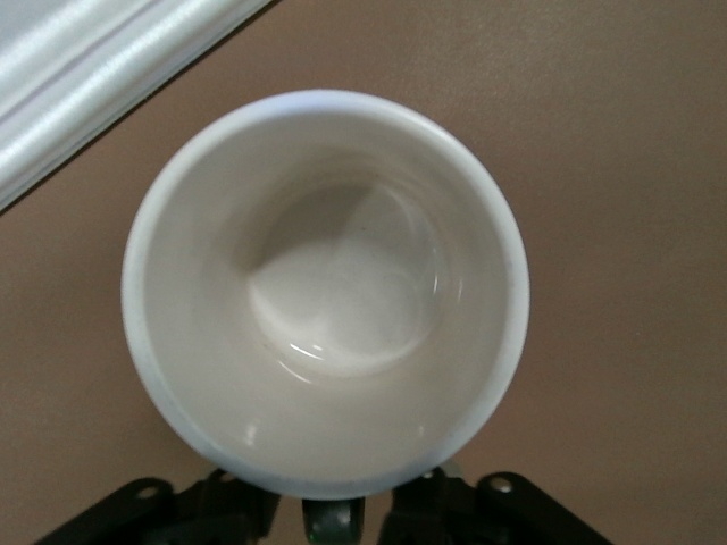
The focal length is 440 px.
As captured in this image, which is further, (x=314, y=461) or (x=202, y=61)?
(x=202, y=61)

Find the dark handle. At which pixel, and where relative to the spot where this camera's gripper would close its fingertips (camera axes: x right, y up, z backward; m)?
(336, 518), offset (0.004, -0.001, 0.055)

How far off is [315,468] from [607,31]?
0.664 feet

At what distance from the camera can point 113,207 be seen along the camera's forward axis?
0.192 m

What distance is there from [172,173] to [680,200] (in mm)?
197

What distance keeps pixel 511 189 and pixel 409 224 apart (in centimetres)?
5.1

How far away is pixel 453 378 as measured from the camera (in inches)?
5.19

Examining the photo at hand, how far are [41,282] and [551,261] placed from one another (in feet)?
0.733

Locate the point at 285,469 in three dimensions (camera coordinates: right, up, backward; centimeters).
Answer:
(-2.0, -4.9, -10.9)

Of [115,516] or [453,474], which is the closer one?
[115,516]

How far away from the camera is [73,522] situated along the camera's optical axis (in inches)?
3.85

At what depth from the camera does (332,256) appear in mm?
175

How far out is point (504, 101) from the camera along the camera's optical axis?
7.30 inches

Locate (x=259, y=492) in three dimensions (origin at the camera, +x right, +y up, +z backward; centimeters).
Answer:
(-2.9, -5.9, -11.7)

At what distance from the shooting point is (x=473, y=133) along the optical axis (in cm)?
18.6

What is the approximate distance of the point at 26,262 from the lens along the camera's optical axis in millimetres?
193

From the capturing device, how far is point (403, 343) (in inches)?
6.83

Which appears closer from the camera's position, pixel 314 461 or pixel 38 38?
pixel 314 461
